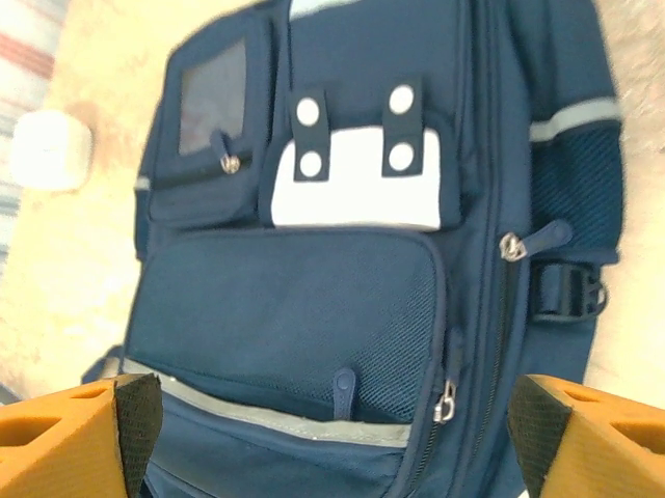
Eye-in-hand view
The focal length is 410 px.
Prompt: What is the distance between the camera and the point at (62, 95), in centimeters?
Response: 56.6

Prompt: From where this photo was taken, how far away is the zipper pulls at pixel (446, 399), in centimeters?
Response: 18.1

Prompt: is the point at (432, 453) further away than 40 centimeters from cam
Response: no

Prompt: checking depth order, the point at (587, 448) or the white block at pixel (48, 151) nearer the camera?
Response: point at (587, 448)

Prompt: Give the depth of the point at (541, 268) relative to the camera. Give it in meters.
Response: 0.217

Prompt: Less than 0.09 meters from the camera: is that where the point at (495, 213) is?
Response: no

